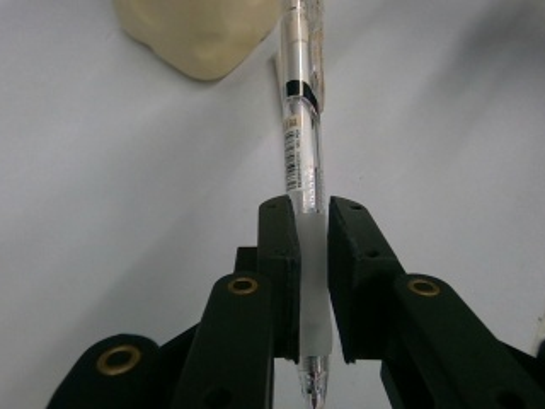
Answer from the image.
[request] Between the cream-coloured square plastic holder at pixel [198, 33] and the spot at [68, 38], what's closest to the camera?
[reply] the cream-coloured square plastic holder at pixel [198, 33]
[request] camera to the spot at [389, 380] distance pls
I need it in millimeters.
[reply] 71 millimeters
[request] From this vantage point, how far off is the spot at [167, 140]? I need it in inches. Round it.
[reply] 8 inches
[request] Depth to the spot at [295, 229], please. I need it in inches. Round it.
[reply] 3 inches
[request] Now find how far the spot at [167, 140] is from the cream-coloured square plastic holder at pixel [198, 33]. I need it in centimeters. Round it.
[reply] 6 centimeters
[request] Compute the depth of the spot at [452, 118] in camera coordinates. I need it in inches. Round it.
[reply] 10 inches
